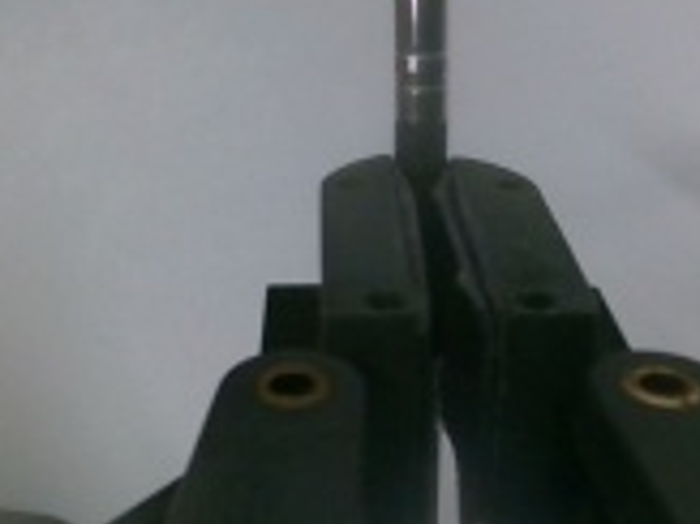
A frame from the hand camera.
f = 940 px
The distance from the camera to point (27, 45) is 34 cm.
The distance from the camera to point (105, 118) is 31 cm.
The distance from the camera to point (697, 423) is 7 cm.
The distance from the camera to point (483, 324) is 8 cm.
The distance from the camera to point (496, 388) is 8 cm.
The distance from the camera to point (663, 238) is 25 cm.
